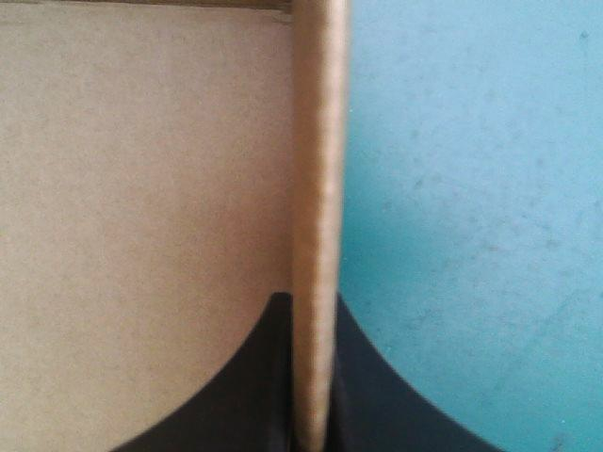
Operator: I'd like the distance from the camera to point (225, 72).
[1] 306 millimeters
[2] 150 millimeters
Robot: [2] 150 millimeters
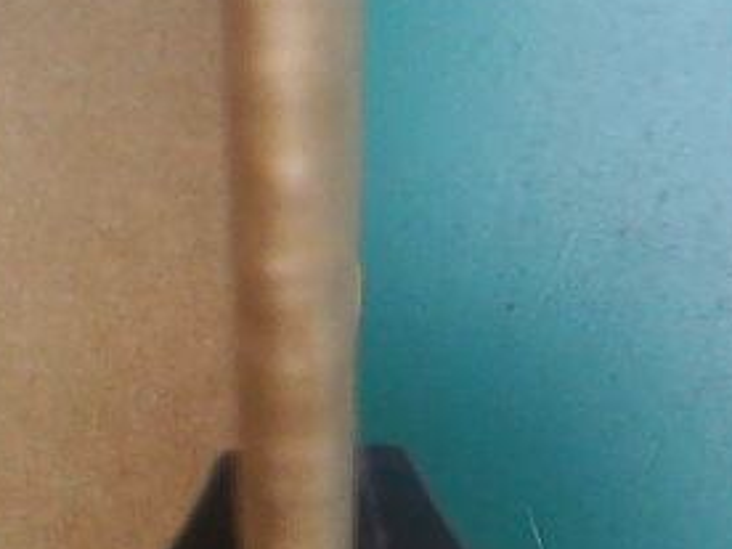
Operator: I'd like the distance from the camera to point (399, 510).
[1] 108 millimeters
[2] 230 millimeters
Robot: [1] 108 millimeters
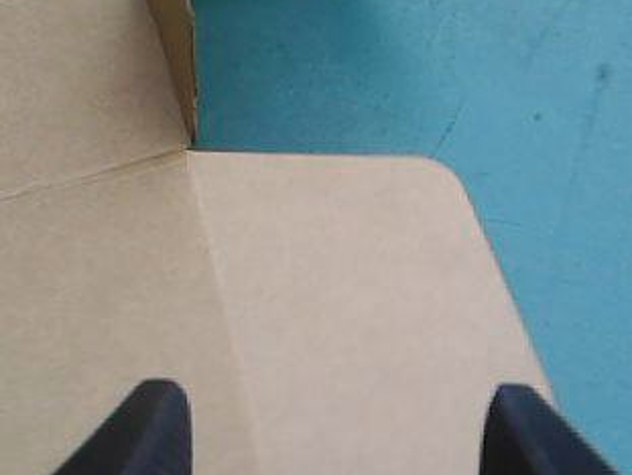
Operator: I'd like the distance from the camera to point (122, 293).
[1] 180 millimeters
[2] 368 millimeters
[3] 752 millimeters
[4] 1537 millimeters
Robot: [2] 368 millimeters
